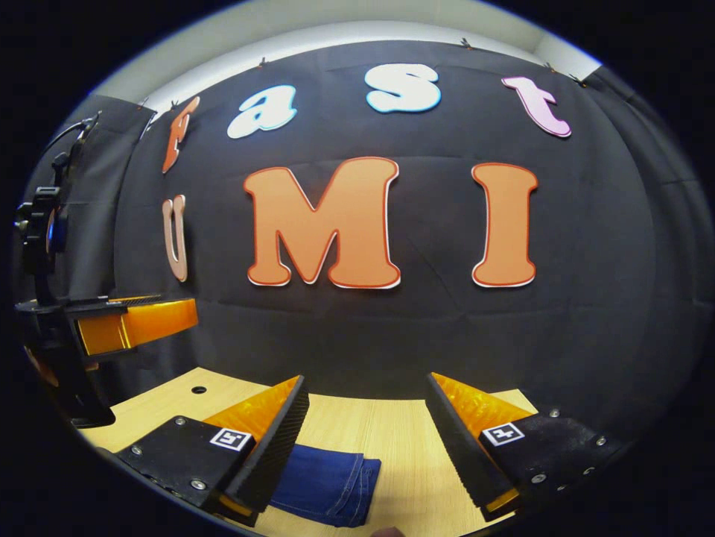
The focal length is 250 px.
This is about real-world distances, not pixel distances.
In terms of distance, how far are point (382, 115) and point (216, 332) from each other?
0.798m

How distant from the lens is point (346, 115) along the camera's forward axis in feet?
1.460

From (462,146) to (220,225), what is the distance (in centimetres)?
61.9

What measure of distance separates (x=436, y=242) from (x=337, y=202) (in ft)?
0.714

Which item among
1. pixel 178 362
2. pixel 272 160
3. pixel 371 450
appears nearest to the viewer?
pixel 371 450

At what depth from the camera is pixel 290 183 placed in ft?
1.572

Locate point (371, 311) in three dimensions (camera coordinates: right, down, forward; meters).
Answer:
(0.030, 0.104, 0.502)

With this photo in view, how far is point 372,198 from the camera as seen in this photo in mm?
453

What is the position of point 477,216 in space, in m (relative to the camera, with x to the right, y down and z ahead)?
(0.241, -0.120, 0.427)

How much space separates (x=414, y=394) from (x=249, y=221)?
0.657 meters

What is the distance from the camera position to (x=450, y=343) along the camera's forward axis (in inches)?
19.37

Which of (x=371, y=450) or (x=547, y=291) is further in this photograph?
(x=547, y=291)

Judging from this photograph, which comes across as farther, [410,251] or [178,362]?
[178,362]

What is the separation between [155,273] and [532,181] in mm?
1144

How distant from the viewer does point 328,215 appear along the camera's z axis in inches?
18.65

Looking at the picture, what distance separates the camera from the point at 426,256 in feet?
1.506

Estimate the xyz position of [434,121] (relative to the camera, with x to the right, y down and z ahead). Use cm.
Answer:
(16.9, -37.0, 41.4)

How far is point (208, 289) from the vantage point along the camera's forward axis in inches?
22.85

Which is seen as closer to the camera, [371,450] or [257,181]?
[371,450]

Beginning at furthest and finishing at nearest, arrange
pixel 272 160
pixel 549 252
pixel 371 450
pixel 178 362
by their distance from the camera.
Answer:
1. pixel 178 362
2. pixel 272 160
3. pixel 549 252
4. pixel 371 450

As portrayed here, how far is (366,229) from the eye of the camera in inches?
18.31

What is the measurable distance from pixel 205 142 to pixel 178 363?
885 millimetres

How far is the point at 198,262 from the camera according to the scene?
1.883 feet
